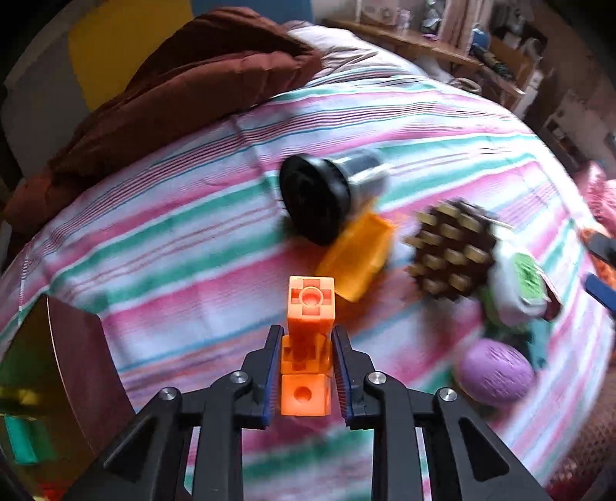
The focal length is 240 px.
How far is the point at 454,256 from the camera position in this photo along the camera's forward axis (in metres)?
0.11

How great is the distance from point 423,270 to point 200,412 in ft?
0.44

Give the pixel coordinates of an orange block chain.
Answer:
[310,308]

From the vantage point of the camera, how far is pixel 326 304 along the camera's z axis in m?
0.10

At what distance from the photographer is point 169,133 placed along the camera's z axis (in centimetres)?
18.6

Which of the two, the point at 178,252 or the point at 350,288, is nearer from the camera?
the point at 350,288

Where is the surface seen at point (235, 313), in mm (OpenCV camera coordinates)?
(-42, 26, 134)

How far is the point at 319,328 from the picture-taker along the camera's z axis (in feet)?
0.34

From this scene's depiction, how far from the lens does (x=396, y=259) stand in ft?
0.49

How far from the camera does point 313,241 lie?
0.15 m

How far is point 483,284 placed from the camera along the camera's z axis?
11.2 centimetres

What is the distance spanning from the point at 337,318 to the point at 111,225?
20.6 centimetres

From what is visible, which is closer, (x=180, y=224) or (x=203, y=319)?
(x=203, y=319)

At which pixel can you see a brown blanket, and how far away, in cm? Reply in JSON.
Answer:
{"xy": [185, 89], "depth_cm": 15.7}

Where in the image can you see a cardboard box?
[77, 366]

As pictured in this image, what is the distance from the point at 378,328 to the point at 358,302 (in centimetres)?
2.0

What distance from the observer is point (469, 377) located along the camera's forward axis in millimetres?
103

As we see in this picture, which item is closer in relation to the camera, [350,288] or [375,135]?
[350,288]

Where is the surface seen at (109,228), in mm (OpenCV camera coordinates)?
(-175, -37, 155)

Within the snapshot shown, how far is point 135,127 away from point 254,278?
0.21 meters

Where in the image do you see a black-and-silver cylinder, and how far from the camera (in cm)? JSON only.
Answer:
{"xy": [316, 197], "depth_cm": 12.5}
